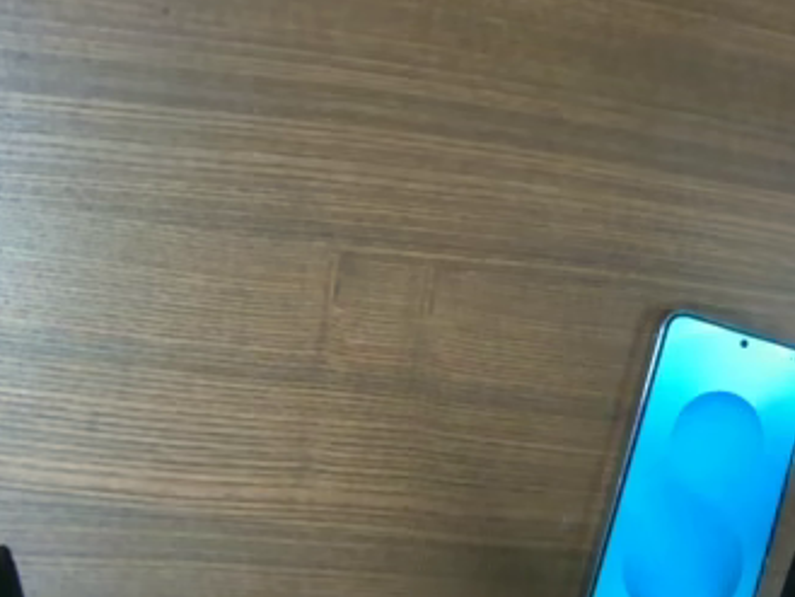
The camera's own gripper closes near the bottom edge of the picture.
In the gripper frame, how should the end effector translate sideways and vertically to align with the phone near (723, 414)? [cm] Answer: Right by 12.5 centimeters and down by 10.1 centimeters.
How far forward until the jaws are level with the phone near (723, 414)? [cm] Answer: Approximately 19.1 centimeters.
